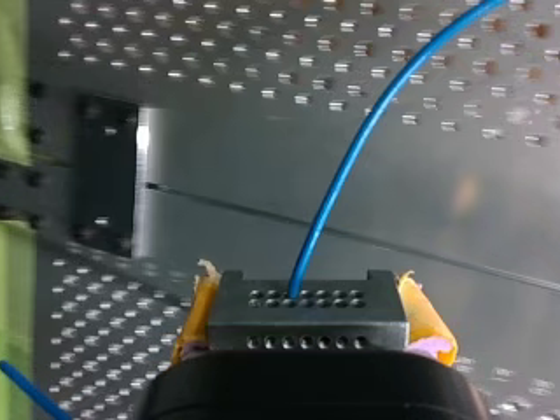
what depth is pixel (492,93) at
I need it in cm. It's about 25.7 cm away.
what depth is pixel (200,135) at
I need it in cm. It's about 31.7 cm away.
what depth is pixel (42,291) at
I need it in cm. It's about 38.4 cm away.
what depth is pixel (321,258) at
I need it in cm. It's about 30.4 cm away.
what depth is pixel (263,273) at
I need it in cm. It's about 31.9 cm away.
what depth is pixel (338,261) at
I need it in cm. It's about 30.0 cm away.
